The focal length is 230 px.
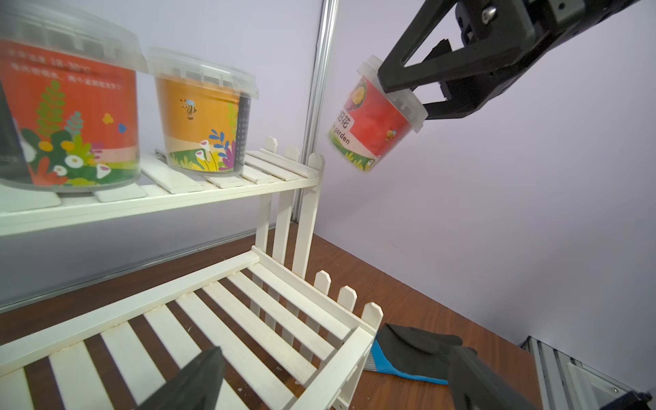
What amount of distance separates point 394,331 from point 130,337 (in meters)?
0.379

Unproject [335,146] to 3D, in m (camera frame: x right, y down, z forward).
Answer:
(0.005, -0.062, 0.200)

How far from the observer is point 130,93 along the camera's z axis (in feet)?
0.367

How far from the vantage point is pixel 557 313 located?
482 mm

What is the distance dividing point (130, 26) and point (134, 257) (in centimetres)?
39.8

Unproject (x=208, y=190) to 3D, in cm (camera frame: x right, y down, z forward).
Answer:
(-7.9, -2.0, 15.1)

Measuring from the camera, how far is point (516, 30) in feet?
0.405

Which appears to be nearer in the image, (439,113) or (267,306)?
(439,113)

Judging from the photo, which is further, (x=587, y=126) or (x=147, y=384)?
(x=587, y=126)

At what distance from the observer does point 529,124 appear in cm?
45.0

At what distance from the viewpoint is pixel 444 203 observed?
559 millimetres

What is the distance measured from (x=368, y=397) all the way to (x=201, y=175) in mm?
351

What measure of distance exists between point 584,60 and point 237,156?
594mm

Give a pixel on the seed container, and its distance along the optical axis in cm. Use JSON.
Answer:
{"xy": [373, 117], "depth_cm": 17.8}

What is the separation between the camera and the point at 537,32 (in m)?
0.135

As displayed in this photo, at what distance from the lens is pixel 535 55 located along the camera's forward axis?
6.08 inches

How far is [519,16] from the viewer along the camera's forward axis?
0.400ft

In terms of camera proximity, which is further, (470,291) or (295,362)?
(470,291)
